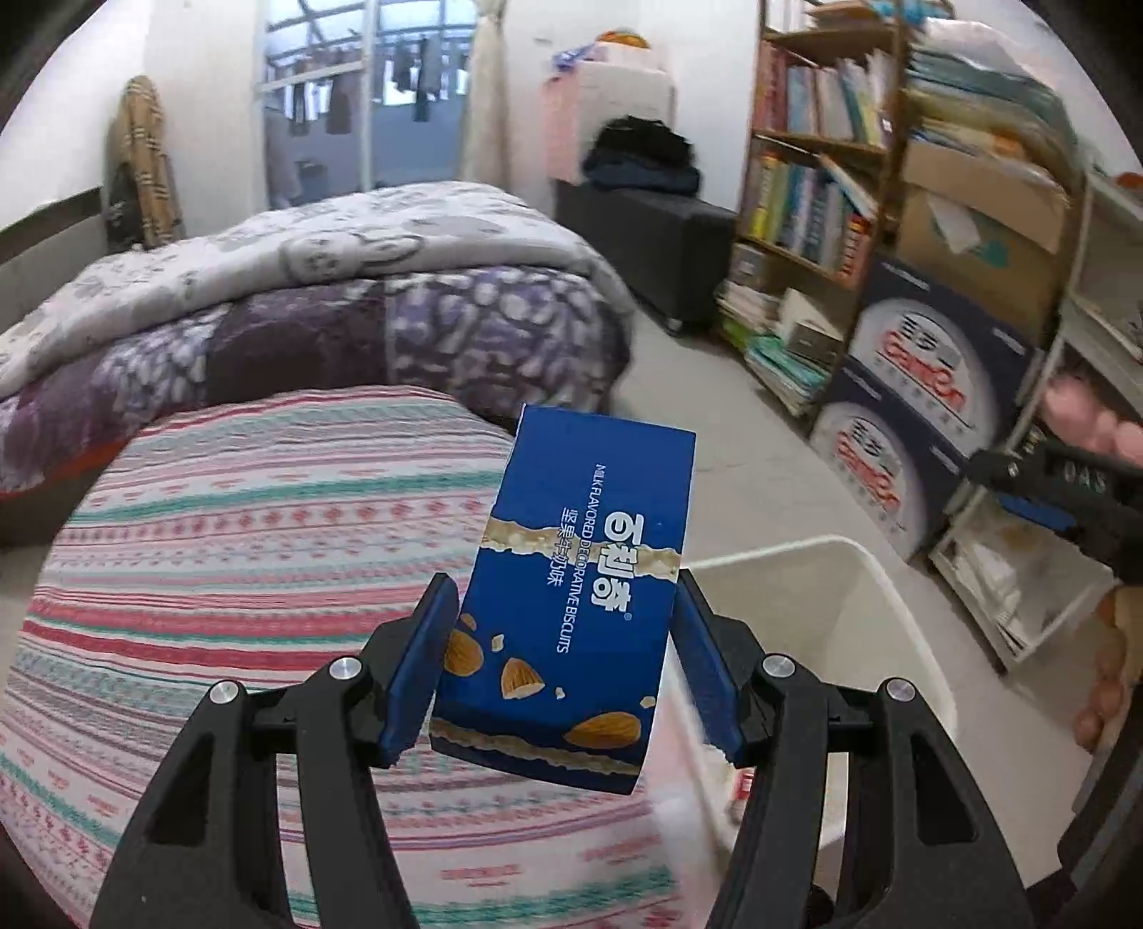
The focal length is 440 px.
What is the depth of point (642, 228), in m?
1.241
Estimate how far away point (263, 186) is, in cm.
167.7
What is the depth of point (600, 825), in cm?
17.4
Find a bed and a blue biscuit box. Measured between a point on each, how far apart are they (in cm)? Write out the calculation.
Bed: at (476, 328), depth ≈ 49.4 cm
Blue biscuit box: at (572, 594), depth ≈ 10.5 cm
Gap in the image plane ≈ 22.6 cm
Depth gap = 49.4 - 10.5 = 38.9 cm
Straight-line distance = sqrt(gap in the image plane^2 + depth gap^2) = sqrt(22.6^2 + 38.9^2) = 45.0 cm
